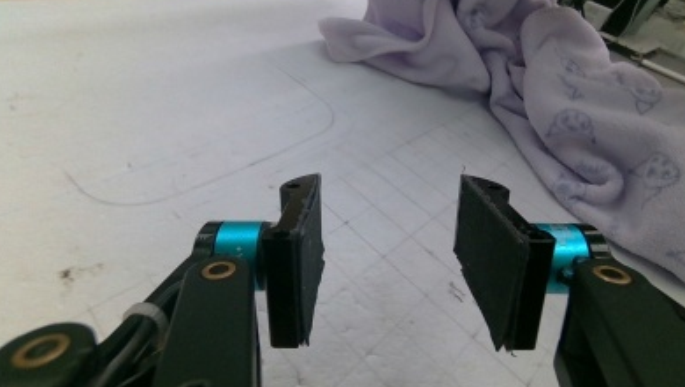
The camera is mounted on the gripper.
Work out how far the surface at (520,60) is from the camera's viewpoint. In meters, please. ~0.272 m
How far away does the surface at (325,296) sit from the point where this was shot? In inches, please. ~5.8 in
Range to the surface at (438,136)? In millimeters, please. ~245 mm
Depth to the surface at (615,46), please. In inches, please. ~103.2 in
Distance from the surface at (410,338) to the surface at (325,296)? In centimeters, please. ~3.5 cm
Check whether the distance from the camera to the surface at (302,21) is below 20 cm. nope
